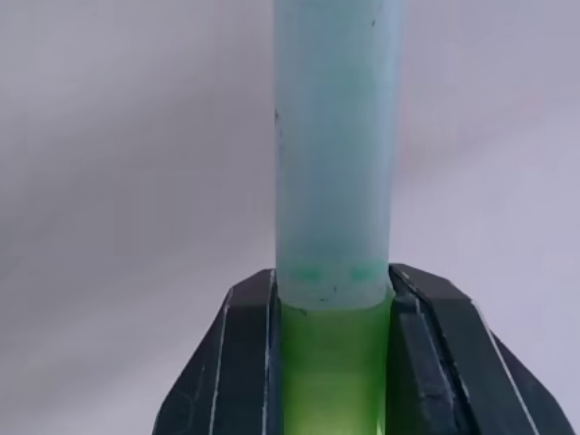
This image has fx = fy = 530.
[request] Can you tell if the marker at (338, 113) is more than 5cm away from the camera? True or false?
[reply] True
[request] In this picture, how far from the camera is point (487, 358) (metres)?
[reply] Around 0.066m.
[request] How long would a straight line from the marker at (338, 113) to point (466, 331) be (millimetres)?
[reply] That's roughly 34mm.
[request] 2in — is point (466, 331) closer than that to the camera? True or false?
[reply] False
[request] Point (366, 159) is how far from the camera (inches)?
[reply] 2.9in.
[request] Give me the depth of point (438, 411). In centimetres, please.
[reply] Approximately 6.1cm.
